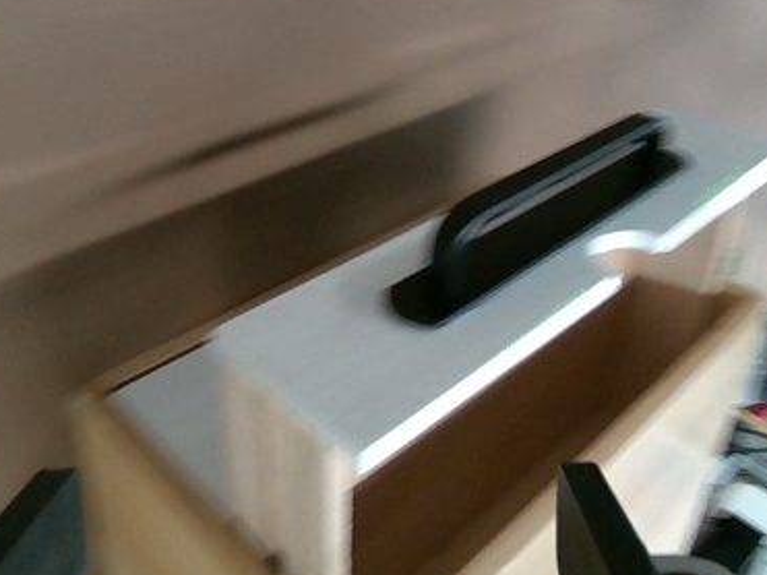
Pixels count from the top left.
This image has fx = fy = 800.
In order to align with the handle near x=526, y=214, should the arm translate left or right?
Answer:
right
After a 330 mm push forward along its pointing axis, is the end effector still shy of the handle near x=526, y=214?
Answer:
no
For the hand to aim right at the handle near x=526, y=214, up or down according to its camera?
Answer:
up
